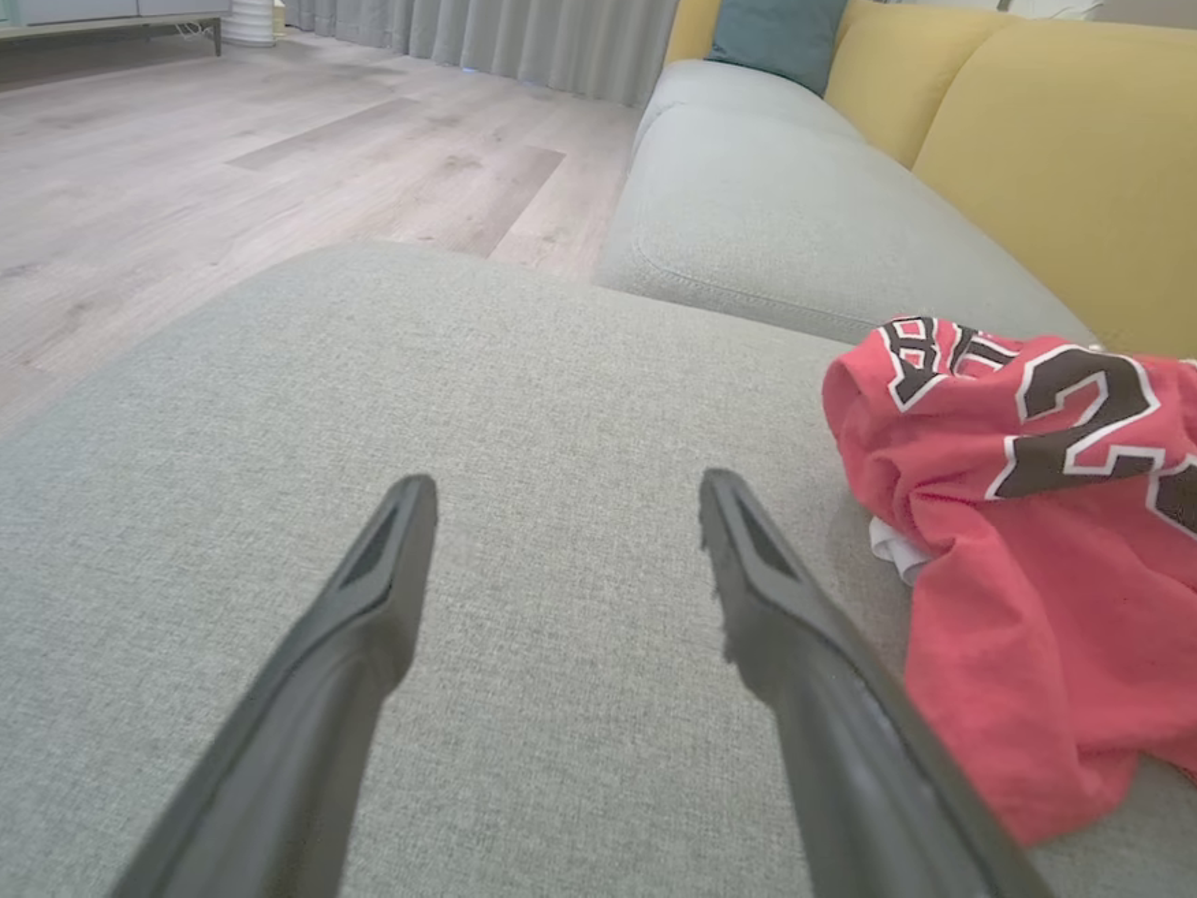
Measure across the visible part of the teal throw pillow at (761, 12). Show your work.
Physical span ≈ 42.6 cm
Edges: (721, 2), (835, 32)
Span in pixels = √((835 - 721)² + (32 - 2)²) = 118 px
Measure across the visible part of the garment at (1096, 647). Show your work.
Physical span ≈ 14.6 cm
Edges: (1077, 827), (1128, 357)
Span in pixels = √((1128 - 1077)² + (827 - 357)²) = 473 px
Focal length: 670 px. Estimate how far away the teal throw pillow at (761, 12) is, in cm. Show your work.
Depth = focal length · physical span / span in pixels = 670 · 42.6 / 118 = 241.9 cm
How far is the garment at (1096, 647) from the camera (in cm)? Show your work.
Depth = focal length · physical span / span in pixels = 670 · 14.6 / 473 = 20.7 cm
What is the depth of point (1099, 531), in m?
0.211
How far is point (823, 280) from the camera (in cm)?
66.7
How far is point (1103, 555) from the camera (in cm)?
20.8
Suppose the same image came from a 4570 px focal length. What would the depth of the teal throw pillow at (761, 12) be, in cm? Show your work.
Depth = focal length · physical span / span in pixels = 4570 · 42.6 / 118 = 1649.8 cm
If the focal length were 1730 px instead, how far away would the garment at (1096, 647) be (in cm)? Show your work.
Depth = focal length · physical span / span in pixels = 1730 · 14.6 / 473 = 53.4 cm
